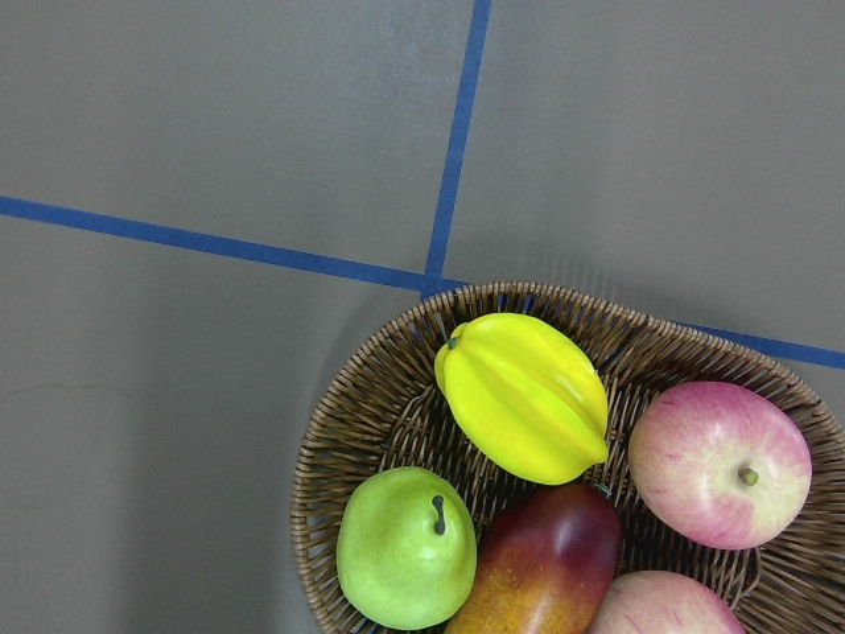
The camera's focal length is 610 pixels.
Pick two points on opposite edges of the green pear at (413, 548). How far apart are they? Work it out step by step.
Real span ≈ 6.8 cm
Edges: (337, 548), (475, 548)
Apparent span = 475 − 337 = 138 px
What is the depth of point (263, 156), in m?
0.350
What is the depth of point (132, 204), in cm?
34.4
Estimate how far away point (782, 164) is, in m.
0.374
